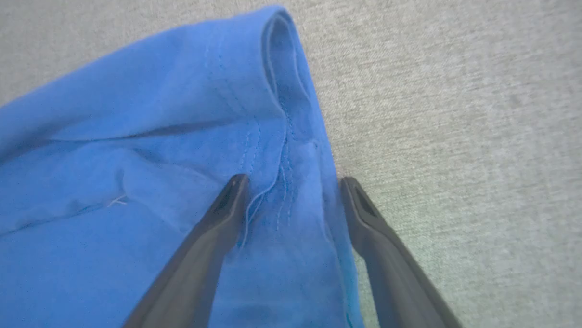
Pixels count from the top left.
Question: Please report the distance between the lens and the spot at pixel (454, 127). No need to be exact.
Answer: 0.09 meters

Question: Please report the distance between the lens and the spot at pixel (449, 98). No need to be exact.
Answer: 0.09 meters

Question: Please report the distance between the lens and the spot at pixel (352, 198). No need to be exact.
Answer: 0.09 meters

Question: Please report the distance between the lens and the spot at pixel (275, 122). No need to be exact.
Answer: 0.10 meters

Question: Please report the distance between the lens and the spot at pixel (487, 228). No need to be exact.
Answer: 0.09 meters

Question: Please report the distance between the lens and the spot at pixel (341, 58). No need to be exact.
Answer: 0.10 meters

